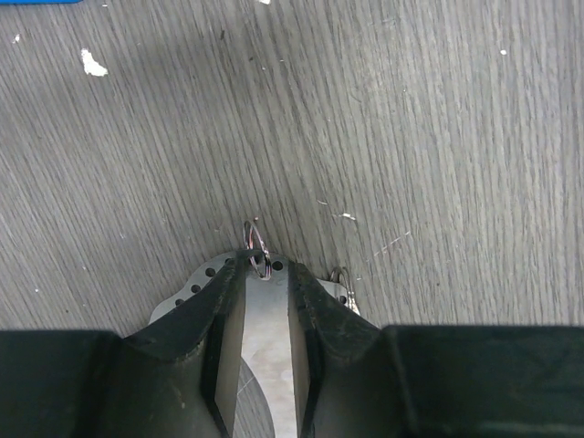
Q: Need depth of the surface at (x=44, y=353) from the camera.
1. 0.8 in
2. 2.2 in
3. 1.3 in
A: 3. 1.3 in
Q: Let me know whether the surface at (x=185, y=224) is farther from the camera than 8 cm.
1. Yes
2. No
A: 1. Yes
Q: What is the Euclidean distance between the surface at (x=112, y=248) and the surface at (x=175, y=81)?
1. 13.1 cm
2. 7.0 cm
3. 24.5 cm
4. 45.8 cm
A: 2. 7.0 cm
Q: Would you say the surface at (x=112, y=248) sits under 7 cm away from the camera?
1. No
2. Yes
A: 1. No
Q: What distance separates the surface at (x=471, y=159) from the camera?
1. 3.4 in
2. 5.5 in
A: 2. 5.5 in
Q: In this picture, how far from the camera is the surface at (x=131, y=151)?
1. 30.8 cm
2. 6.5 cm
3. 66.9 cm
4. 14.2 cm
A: 4. 14.2 cm
